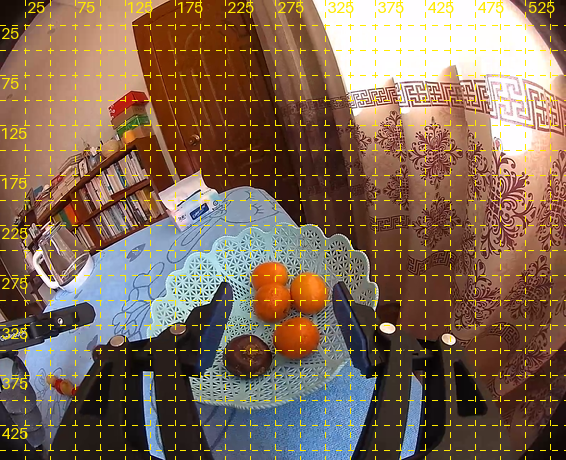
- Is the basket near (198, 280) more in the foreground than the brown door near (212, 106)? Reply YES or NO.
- YES
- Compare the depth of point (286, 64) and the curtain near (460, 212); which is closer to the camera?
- the curtain near (460, 212)
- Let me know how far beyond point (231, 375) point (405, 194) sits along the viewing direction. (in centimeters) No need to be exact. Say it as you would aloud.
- forty-three centimetres
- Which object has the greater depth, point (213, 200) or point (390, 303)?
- point (390, 303)
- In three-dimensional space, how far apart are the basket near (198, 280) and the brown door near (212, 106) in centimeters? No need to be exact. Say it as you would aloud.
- one hundred twenty-nine centimetres
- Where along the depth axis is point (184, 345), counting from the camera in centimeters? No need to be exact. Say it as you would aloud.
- seven centimetres
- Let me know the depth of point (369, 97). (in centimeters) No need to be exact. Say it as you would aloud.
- forty-seven centimetres
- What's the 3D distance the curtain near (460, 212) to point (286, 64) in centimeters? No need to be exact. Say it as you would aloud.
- eighty-seven centimetres
